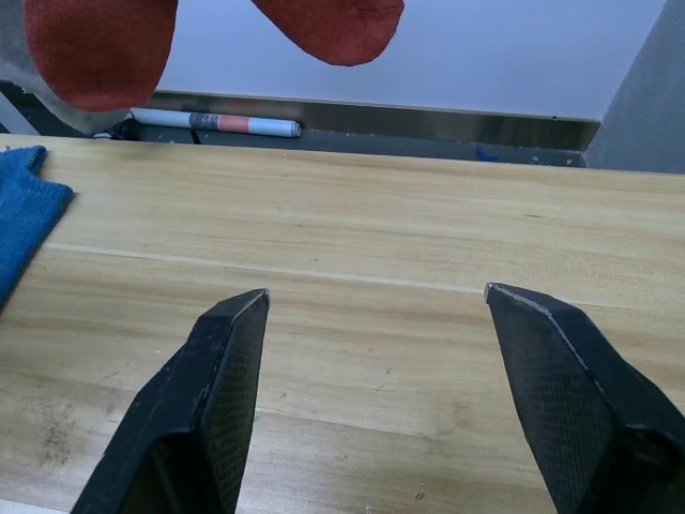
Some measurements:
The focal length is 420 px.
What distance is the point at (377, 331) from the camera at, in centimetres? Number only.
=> 25.2
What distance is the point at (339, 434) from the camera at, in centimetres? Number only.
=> 21.0
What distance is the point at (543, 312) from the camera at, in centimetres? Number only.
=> 7.8
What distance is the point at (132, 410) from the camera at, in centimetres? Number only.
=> 6.2
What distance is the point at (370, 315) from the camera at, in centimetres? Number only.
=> 26.1
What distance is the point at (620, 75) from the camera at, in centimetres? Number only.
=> 90.3
